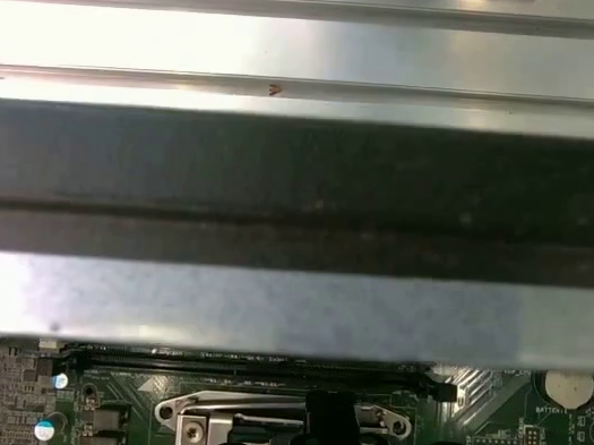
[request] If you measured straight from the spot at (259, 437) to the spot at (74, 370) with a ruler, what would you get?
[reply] roughly 7.9 cm
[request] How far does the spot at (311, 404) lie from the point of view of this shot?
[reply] roughly 13.4 cm
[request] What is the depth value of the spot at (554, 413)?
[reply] roughly 17.7 cm
